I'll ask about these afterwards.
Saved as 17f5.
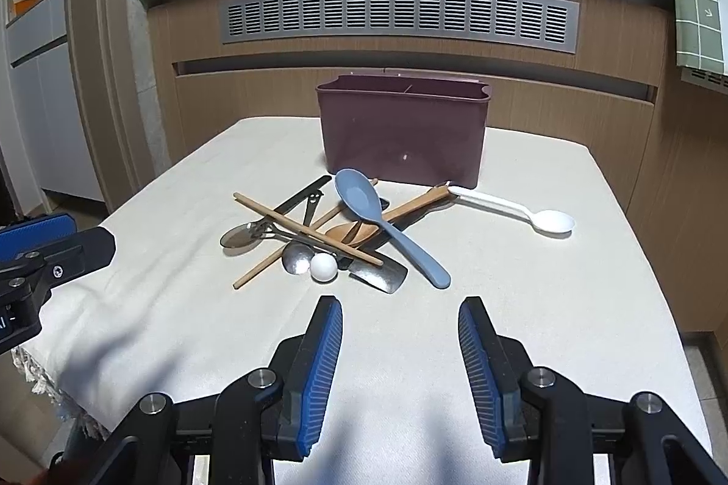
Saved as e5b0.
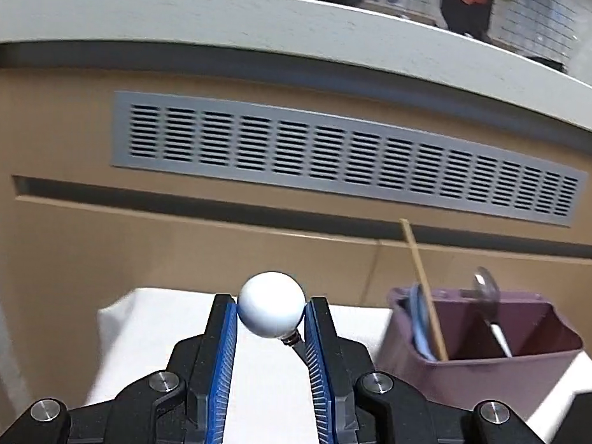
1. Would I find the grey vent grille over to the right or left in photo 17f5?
Right
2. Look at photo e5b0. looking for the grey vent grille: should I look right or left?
Left
